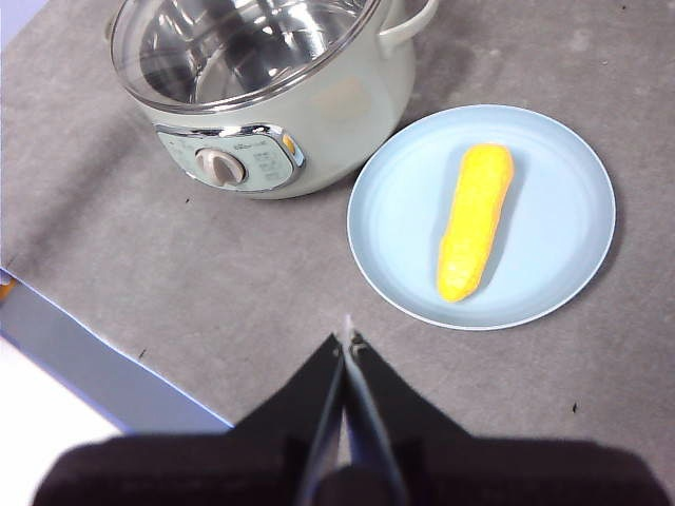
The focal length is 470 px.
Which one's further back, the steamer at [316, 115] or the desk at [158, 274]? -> desk
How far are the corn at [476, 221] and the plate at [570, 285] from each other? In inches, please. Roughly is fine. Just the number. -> 3
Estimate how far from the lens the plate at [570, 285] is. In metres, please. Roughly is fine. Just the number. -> 0.34
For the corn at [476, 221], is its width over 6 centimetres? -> no
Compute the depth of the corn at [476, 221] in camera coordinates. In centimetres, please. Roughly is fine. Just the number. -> 35
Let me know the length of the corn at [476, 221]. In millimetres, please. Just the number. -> 127
